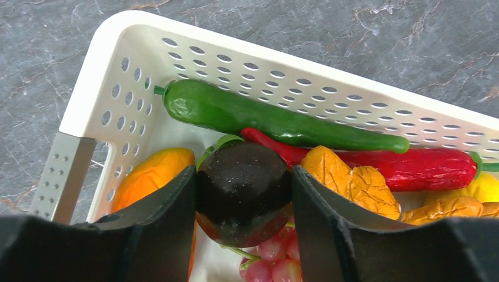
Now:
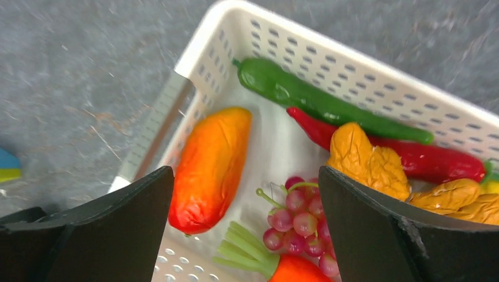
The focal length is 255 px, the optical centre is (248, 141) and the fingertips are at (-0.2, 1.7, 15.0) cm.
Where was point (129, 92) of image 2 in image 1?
[20, 152]
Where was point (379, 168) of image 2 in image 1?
[362, 195]
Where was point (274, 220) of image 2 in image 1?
[249, 277]
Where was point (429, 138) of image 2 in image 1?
[406, 145]
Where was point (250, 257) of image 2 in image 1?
out of view
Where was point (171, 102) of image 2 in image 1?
[65, 176]
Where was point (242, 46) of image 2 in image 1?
[163, 70]
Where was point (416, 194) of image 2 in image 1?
[408, 215]
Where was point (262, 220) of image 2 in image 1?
[233, 276]
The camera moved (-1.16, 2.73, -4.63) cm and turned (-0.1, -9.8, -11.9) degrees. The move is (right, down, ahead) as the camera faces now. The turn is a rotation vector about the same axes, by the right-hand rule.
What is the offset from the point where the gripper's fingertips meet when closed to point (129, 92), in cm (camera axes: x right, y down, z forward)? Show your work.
Same point in image 1: (20, 152)
Lens distortion: small
Without the rotation = (20, 152) rotated by (0.1, 9.8, 11.9) degrees = (91, 113)
Disparity in x = 91 - 129 = -38 px
Pixels from centre = 91 - 248 = -157 px
Depth = (focal length * move right - pixels from centre * move ahead) / disparity = (255 * (-1.16) - (-157) * (-4.63)) / (-38) = (-295.8 - 726.91) / (-38) = -1022.71 / (-38) = 26.9 cm
Right of the camera = (x - centre x) * depth / focal length = (129 - 248) * 26.9 / 255 = -12.6 cm
Down from the camera = (y - centre y) * depth / focal length = (92 - 141) * 26.9 / 255 = -5.2 cm
From the fingertips = (right, down, depth) - fingertips = (-12.6, -5.2, 26.9) - (-0.2, 1.7, 15.0) = (-12.4, -6.9, 11.9) cm
Between the fingers? no
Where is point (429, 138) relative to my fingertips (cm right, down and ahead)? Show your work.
Same point in image 1: (406, 145)
Lens distortion: small
Without the rotation = (406, 145) rotated by (0.1, 9.8, 11.9) degrees = (469, 187)
Disparity in y = 187 - 138 = 49 px
Pixels from centre = 187 - 141 = 46 px
Depth = (focal length * move down - pixels from centre * move ahead) / disparity = (255 * 2.73 - 46 * (-4.63)) / 49 = (696.15 - (-212.98)) / 49 = 909.13 / 49 = 18.6 cm
Right of the camera ≈ 13.4 cm
Down from the camera ≈ -0.3 cm
From the fingertips = (right, down, depth) - fingertips = (13.4, -0.3, 18.6) - (-0.2, 1.7, 15.0) = (13.6, -2.0, 3.6) cm
Between the fingers? no
